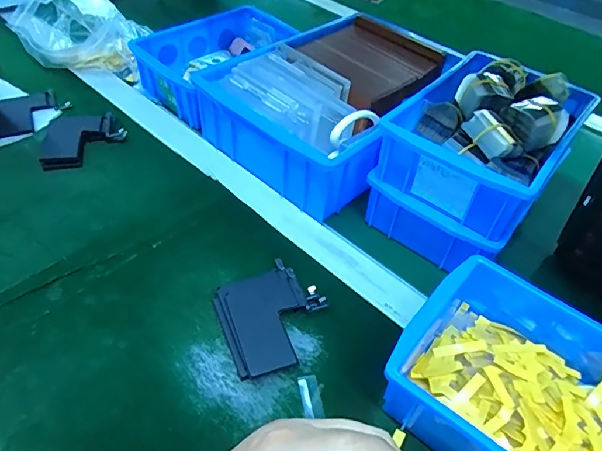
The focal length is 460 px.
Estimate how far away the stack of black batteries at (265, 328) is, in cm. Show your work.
Opposite edges: (223, 335), (326, 298)
True size: about 8.9 cm
Size in pixels = sqrt((326 - 223)^2 + (335 - 298)^2) = 109 px
Distance from the camera = focal length * true size / size in pixels = 460 * 8.9 / 109 = 37.6 cm
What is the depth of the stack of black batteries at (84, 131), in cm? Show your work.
Opposite edges: (41, 145), (127, 136)
True size: about 9.5 cm
Size in pixels = sqrt((127 - 41)^2 + (145 - 136)^2) = 86 px
Distance from the camera = focal length * true size / size in pixels = 460 * 9.5 / 86 = 50.8 cm
